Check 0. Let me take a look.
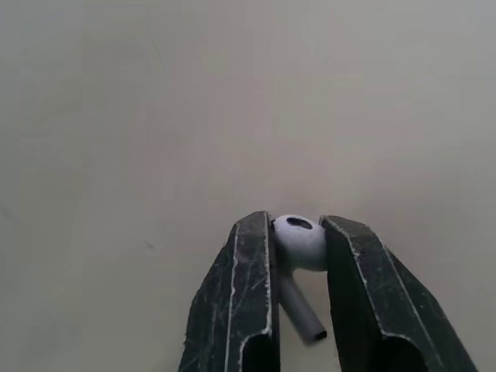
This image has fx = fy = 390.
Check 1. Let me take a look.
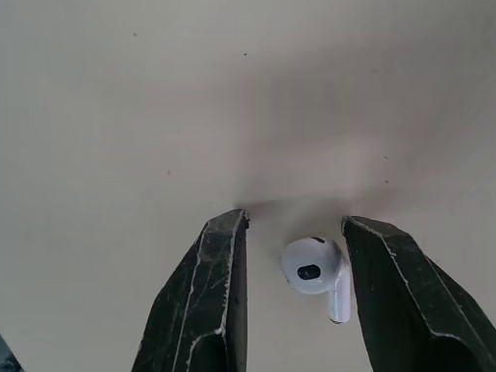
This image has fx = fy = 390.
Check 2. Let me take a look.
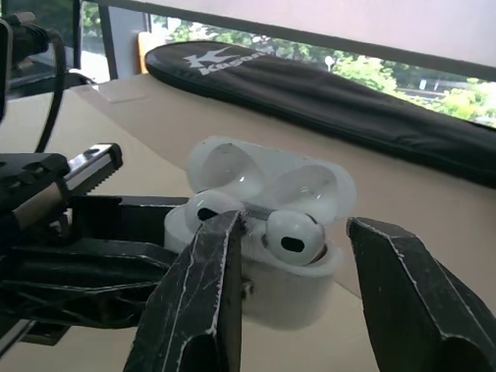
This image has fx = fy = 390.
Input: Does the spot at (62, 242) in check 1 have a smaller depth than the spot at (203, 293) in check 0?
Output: No.
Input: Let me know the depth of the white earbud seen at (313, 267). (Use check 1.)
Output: 0.103 m.
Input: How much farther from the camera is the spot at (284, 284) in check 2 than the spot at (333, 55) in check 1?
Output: 0.032 m.
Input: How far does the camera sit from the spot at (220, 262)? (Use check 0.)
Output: 0.073 m.
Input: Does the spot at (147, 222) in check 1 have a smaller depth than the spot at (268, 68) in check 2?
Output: Yes.
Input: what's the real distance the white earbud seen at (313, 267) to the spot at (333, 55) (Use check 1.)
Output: 0.054 m.
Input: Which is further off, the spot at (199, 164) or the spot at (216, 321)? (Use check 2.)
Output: The spot at (199, 164).
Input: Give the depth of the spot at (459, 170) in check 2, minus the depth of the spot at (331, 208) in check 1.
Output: 0.325 m.
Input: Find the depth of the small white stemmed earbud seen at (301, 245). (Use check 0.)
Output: 0.091 m.
